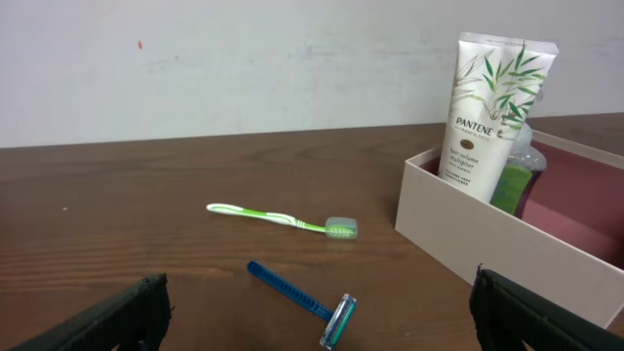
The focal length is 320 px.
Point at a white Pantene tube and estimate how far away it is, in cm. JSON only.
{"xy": [503, 63], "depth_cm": 25.3}
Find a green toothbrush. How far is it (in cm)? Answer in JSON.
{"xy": [341, 227], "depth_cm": 35.5}
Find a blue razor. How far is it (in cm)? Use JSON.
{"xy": [336, 318], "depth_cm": 25.8}
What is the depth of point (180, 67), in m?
0.532
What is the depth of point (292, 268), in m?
0.321
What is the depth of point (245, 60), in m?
0.540
